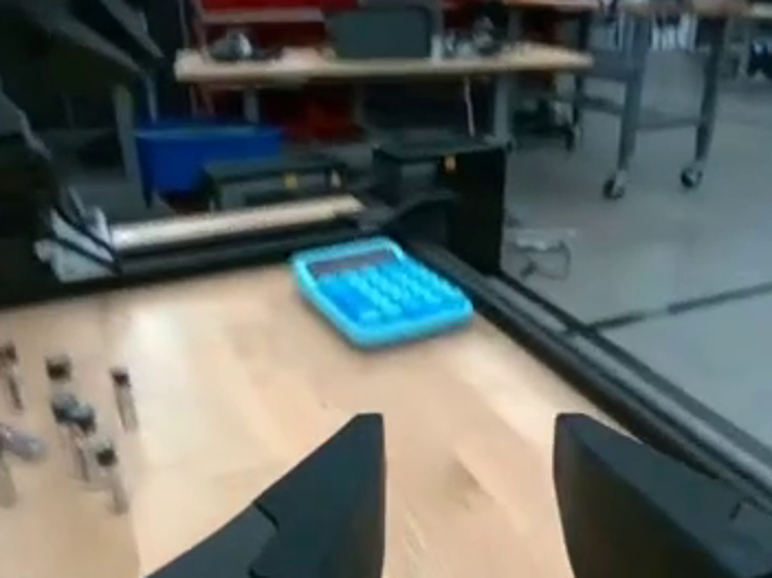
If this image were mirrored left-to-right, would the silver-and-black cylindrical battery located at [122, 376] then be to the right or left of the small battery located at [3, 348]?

left

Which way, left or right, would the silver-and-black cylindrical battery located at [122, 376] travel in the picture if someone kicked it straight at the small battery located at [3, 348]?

left

